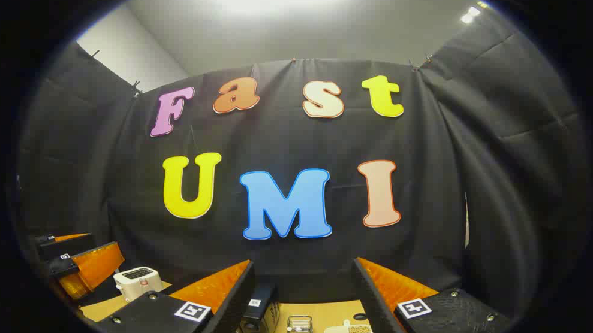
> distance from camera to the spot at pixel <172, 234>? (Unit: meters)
0.662
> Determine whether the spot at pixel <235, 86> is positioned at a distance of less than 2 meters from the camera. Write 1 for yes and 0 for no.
1
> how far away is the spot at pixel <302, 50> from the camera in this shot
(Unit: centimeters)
200.4
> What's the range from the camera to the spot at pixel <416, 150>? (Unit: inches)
29.4
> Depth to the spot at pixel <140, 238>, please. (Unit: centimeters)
64.5
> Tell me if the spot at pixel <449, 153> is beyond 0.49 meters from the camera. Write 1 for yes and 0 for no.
1
